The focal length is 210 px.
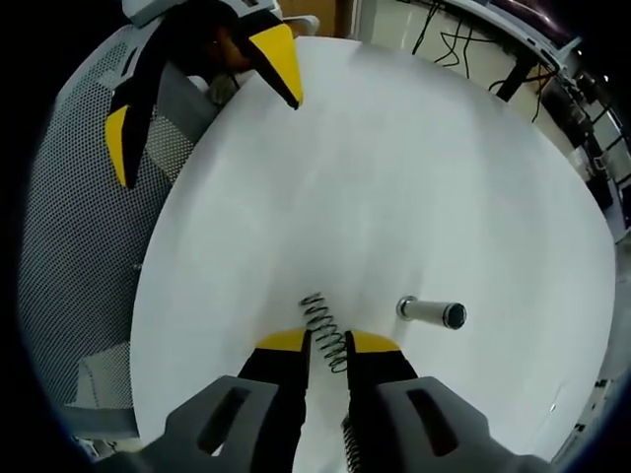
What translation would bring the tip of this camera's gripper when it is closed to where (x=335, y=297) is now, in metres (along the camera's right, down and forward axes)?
(0.004, -0.026, 0.005)

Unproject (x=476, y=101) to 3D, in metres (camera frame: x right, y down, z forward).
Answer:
(0.222, -0.203, 0.187)

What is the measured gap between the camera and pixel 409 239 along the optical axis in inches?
5.48

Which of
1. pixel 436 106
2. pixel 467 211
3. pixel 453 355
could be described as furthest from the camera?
pixel 436 106

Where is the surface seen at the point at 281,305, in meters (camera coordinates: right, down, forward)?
(-0.027, 0.042, 0.129)

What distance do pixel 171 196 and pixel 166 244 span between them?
1.81 inches

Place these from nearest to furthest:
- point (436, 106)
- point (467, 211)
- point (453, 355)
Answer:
point (453, 355) < point (467, 211) < point (436, 106)

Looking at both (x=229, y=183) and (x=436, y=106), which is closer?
(x=229, y=183)

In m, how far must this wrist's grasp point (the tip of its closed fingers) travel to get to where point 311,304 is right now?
0.024

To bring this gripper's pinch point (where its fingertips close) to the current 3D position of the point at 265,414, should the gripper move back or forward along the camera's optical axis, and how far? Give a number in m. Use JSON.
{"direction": "back", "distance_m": 0.082}

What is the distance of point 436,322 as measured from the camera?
0.082m

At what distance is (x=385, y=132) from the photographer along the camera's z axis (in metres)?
0.163

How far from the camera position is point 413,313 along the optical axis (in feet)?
0.358

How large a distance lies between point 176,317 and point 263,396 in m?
0.121

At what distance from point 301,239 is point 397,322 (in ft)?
0.283

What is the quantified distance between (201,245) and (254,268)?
4.9cm

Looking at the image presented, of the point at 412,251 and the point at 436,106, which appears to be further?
the point at 436,106

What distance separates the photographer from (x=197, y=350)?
120 millimetres

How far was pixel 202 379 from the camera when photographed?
0.114m

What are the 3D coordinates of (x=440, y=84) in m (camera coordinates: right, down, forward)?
(0.160, -0.215, 0.191)

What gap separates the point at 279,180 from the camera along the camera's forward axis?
15.1 cm

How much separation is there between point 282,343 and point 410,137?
0.189 metres

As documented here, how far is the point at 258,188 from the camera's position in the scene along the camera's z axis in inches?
5.90

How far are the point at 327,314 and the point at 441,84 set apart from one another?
0.314 m

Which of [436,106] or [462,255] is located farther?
[436,106]

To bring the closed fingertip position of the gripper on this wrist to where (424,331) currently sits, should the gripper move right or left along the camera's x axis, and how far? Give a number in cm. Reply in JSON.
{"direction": "right", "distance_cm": 6.6}

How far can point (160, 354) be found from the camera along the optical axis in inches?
4.61
